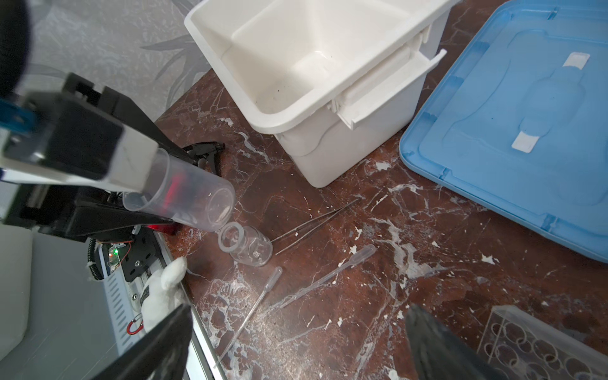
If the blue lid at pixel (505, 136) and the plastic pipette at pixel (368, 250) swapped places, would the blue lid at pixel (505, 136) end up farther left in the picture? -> yes
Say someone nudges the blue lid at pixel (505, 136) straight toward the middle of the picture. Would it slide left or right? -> left
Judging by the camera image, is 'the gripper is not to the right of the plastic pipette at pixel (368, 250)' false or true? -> true
